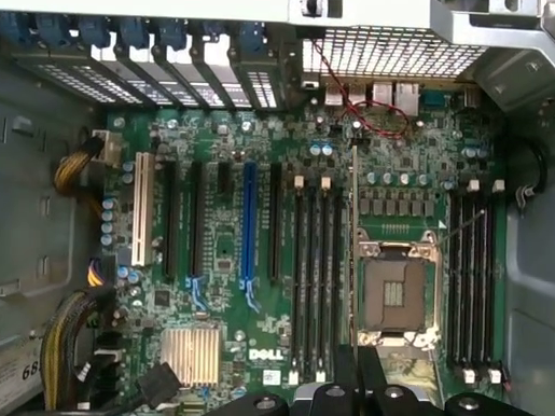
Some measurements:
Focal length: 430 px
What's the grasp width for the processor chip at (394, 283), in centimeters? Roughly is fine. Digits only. 5
